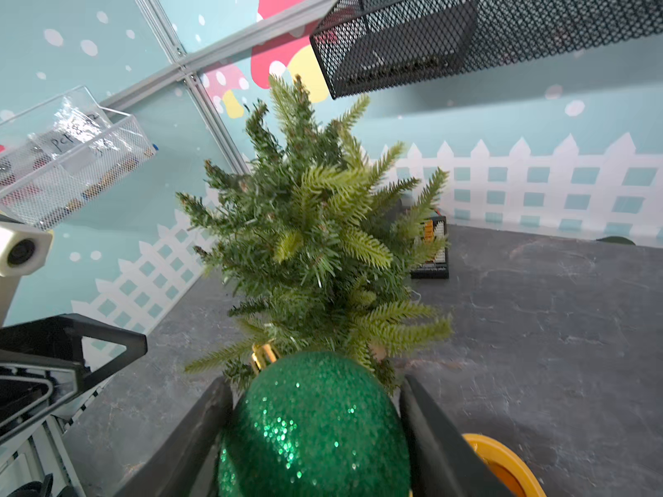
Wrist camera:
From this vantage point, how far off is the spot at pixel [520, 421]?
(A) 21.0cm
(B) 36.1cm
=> B
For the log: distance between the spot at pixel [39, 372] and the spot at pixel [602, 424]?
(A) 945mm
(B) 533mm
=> B
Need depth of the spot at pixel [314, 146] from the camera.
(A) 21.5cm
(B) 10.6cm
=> A
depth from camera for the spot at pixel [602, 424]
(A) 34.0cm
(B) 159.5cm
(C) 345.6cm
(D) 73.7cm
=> A
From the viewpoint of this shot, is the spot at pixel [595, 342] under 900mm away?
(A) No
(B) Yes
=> B
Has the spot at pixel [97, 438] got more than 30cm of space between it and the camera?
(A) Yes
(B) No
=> A
